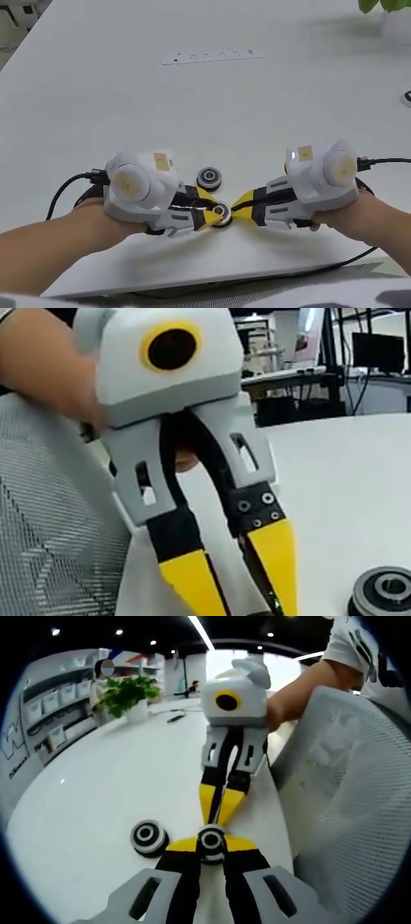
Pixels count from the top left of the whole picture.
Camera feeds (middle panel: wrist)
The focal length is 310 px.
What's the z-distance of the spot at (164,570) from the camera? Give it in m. I'd say 0.125 m.
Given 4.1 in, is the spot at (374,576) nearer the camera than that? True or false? False.
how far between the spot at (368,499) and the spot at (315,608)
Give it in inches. It comes to 6.0 in.
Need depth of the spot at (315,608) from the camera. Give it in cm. 14.7 cm, roughly.
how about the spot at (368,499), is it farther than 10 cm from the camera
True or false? True.
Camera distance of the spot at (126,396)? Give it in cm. Looks like 12.2 cm.
